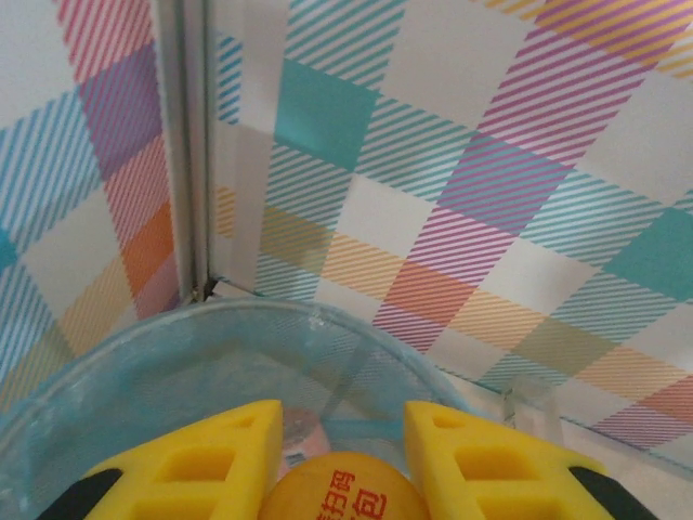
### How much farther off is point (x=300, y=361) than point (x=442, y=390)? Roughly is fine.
62 mm

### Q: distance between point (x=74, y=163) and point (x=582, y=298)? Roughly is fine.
488 mm

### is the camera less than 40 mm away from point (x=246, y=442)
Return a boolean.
false

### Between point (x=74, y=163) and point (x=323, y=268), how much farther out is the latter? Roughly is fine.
236 mm

